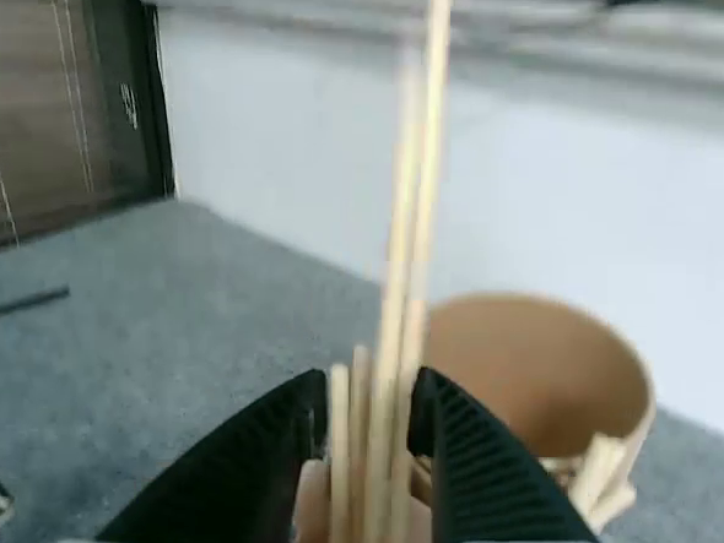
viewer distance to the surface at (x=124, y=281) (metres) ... 0.491
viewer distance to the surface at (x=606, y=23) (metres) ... 0.327
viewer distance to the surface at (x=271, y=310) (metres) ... 0.471
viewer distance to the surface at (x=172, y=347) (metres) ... 0.419
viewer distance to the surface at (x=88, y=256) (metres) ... 0.522
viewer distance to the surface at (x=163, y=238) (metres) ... 0.562
